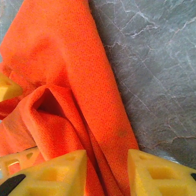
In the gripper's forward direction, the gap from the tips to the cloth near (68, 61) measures 0.04 m.
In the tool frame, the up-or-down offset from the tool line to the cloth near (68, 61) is 0.05 m up.
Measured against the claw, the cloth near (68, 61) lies left.
